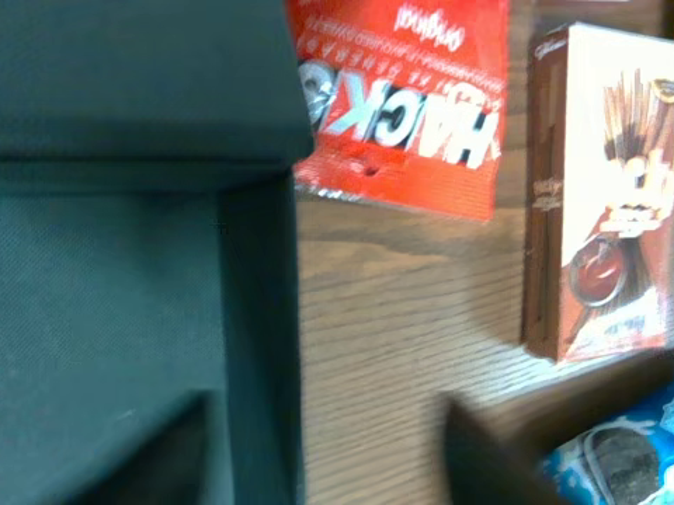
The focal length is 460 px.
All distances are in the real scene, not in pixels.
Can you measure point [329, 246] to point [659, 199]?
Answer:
about 6.3 inches
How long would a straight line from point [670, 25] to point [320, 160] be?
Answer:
about 8.9 inches
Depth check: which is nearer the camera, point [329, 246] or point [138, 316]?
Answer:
point [138, 316]
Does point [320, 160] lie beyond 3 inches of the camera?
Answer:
yes
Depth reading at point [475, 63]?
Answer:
about 6.7 inches
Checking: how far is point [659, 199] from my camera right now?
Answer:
about 8.5 inches
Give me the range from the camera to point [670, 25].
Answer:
about 9.9 inches
